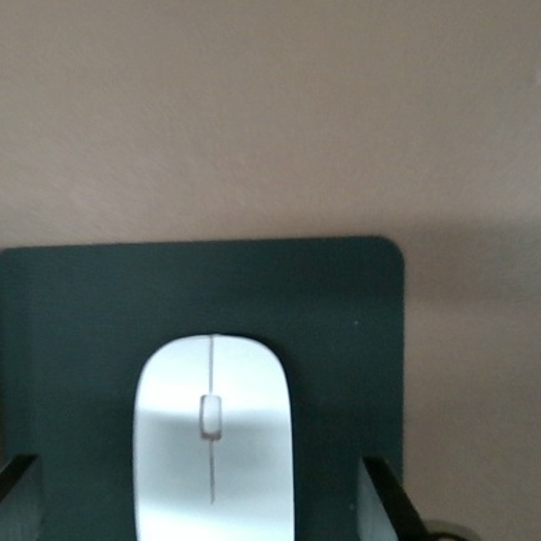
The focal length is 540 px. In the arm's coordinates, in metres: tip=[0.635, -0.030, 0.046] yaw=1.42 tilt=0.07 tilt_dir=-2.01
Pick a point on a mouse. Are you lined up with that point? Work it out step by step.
Mouse: at (212, 465)
Going straight down, the gripper lands at: (210, 450)
Gap right in the picture ≈ 0.001 m
Gap up in the picture ≈ -0.006 m
Picture right, in the arm's axes = (cos(yaw), sin(yaw)) = (cos(1.42), sin(1.42)) = (0.150, 0.989)
Picture up, in the arm's axes = (-sin(yaw), cos(yaw)) = (-0.989, 0.150)
Move = gap right * picture right + gap up * picture up = 0.001 * (0.150, 0.989) + (-0.006) * (-0.989, 0.150) = (0.006, 0.000) m
New position = tip + move = (0.635, -0.030) + (0.006, 0.000) = (0.641, -0.030) m
Distance to move = sqrt(0.006^2 + 0.000^2) = 0.006 m
Lined up (within 0.02 m)? 0.006 < 0.02, so yes
